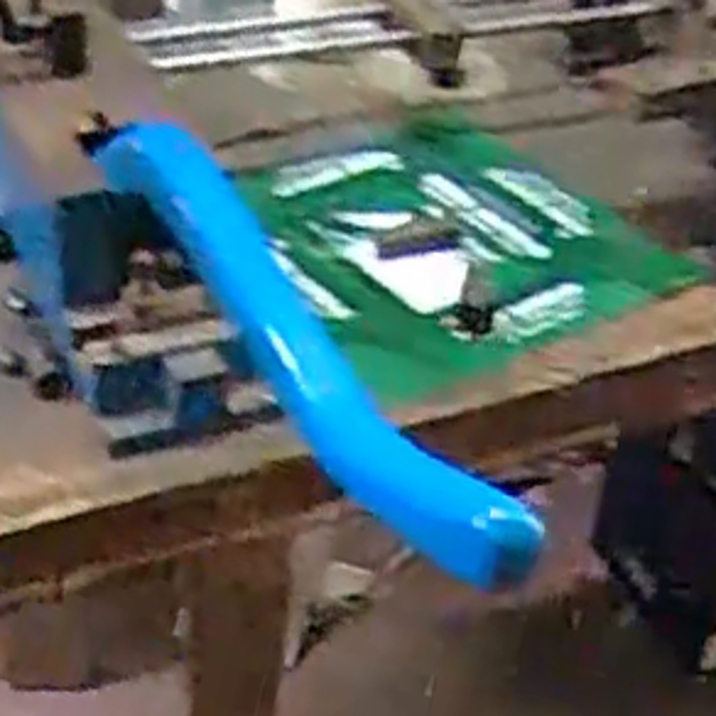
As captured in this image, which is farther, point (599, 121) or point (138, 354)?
point (599, 121)

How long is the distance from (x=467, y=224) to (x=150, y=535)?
391 mm

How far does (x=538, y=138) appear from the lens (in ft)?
4.045

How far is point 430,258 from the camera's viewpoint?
104.9 centimetres

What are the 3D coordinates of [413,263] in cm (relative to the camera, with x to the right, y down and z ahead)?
(3.8, -6.5, 105.5)

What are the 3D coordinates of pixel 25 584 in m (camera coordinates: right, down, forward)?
(-0.185, 0.127, 0.846)

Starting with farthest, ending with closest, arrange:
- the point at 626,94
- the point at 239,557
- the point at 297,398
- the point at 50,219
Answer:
the point at 626,94
the point at 50,219
the point at 239,557
the point at 297,398

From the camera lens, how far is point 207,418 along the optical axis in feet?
2.898

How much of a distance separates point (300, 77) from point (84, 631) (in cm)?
60.3

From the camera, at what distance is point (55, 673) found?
88.1 centimetres

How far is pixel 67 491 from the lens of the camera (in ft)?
2.842

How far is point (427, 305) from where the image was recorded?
1.047 meters

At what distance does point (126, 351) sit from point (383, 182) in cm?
31.9

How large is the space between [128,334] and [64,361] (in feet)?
0.152

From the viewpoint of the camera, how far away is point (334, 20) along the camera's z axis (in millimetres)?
1217

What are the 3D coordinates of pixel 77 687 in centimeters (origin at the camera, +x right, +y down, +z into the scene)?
(-16.3, 19.1, 88.0)

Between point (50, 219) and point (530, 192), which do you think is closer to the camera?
point (50, 219)

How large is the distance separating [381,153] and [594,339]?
0.779 feet

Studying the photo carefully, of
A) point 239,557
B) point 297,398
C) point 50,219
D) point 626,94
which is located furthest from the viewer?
point 626,94

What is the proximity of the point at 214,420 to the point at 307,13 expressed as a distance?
0.481 meters

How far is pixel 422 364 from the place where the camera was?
100.5 cm

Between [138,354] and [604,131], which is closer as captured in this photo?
[138,354]

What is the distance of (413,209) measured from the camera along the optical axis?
3.737 ft
